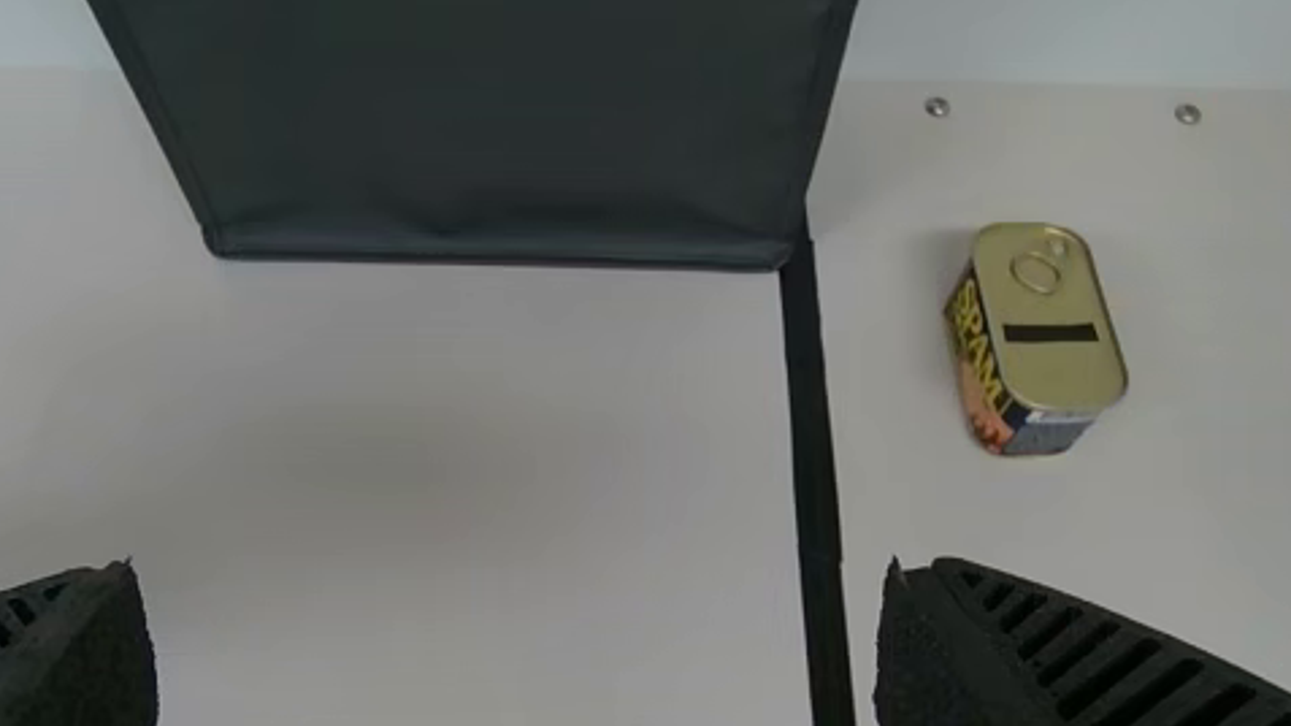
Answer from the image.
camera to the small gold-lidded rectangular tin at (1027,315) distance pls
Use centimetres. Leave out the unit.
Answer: 46.9
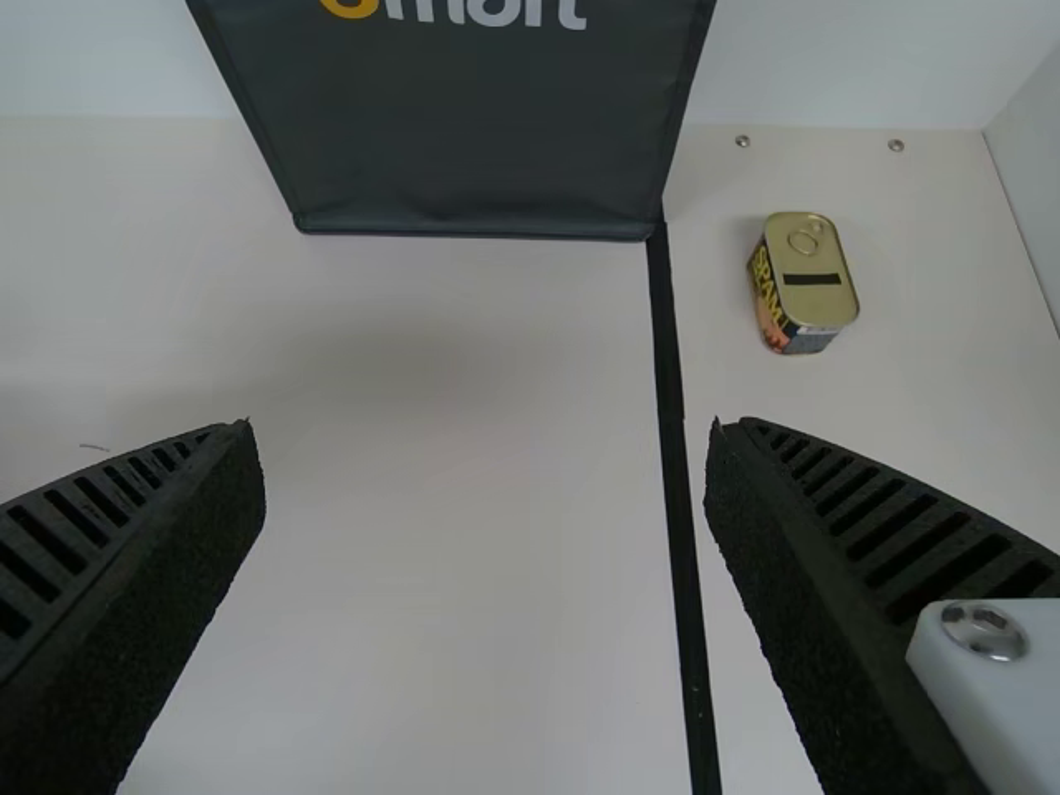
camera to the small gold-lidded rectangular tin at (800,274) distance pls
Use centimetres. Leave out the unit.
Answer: 46.7
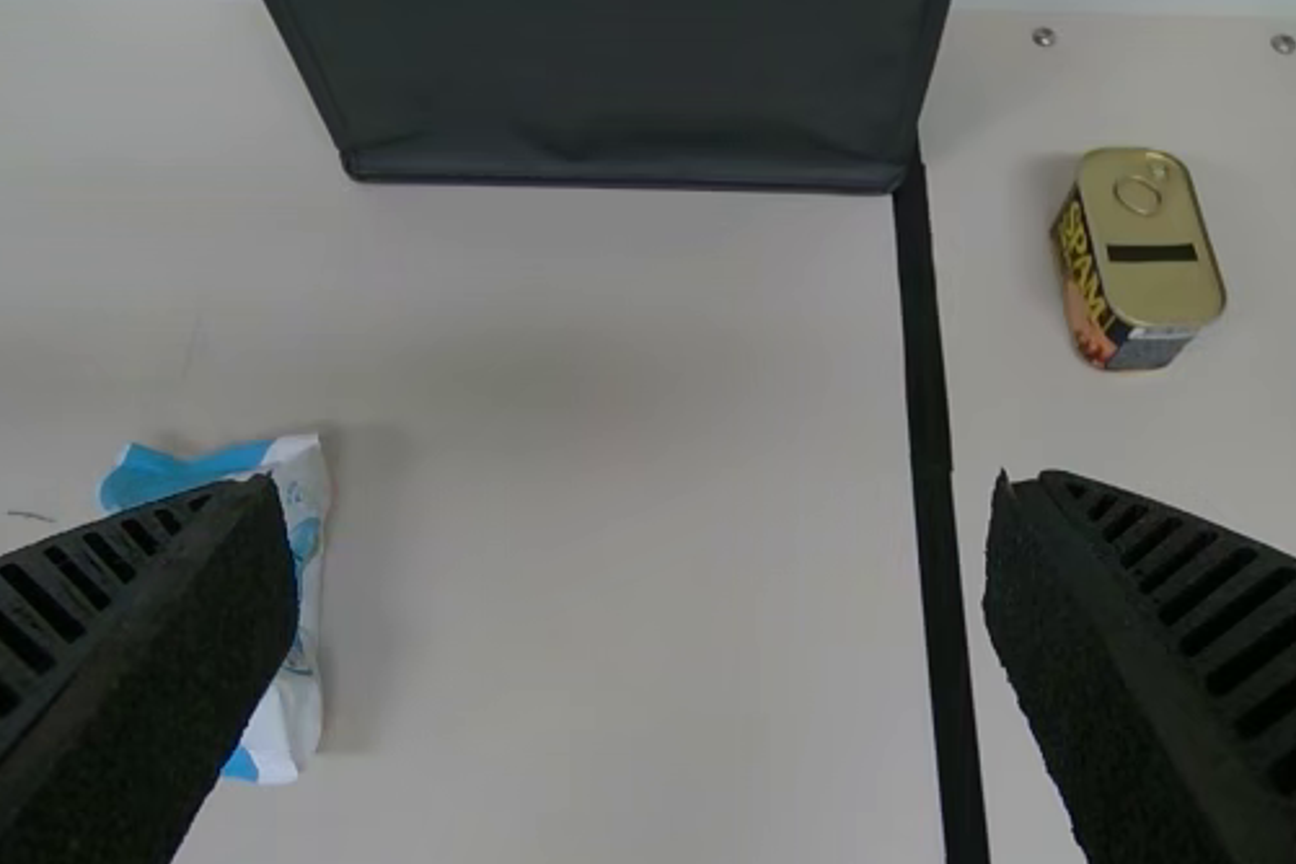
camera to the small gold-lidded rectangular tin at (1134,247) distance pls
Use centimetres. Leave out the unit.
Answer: 46.6
